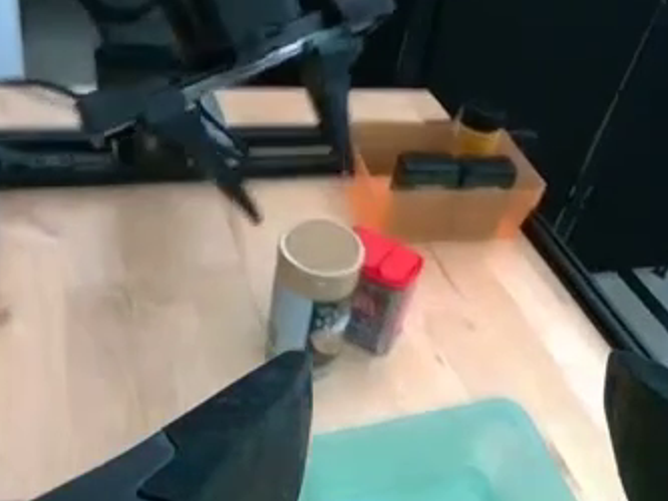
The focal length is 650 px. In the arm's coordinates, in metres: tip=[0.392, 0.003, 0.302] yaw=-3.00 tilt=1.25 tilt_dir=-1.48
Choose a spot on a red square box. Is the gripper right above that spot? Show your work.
Red square box: at (392, 289)
Spot straight below the gripper: below the image
Error right in the image ≈ 0.020 m
Error up in the image ≈ 0.285 m
Image right, in the arm's axes = (cos(yaw), sin(yaw)) = (cos(-3.00), sin(-3.00)) = (-0.990, -0.141)
Image up, in the arm's axes = (-sin(yaw), cos(yaw)) = (0.141, -0.990)
Move = error right × image right + error up × image up = 0.020 × (-0.990, -0.141) + 0.285 × (0.141, -0.990) = (0.020, -0.285) m
Target = tip + move = (0.392, 0.003) + (0.020, -0.285) = (0.412, -0.282) m
Length of the move = √(0.020² + (-0.285)²) = 0.286 m
Lined up (within 0.02 m)? 0.286 ≥ 0.02, so no
